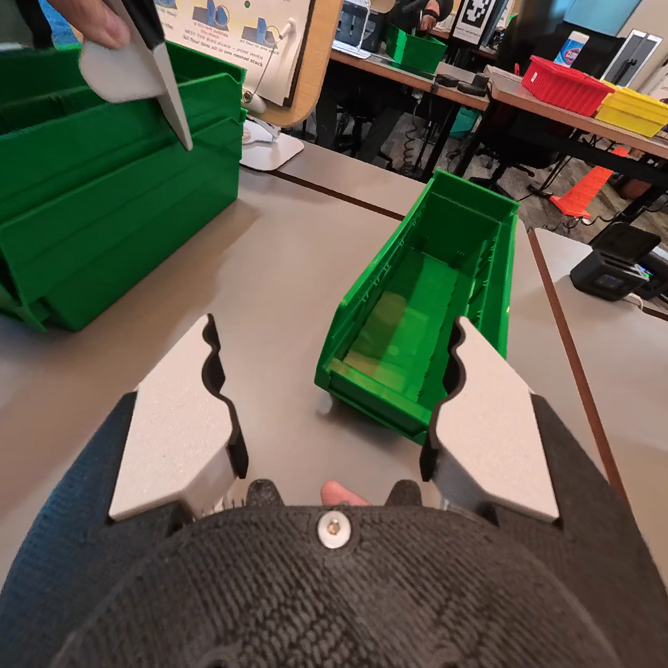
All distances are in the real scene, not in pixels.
pixel (x=580, y=19) → pixel (x=324, y=311) length	721.2 centimetres
pixel (x=459, y=40) depth estimate	181.8 centimetres
depth separation pixel (x=103, y=338) to pixel (x=454, y=249)	15.2 centimetres
depth to pixel (x=51, y=412)	19.2 centimetres
pixel (x=324, y=311) depth from viewpoint	30.3 centimetres
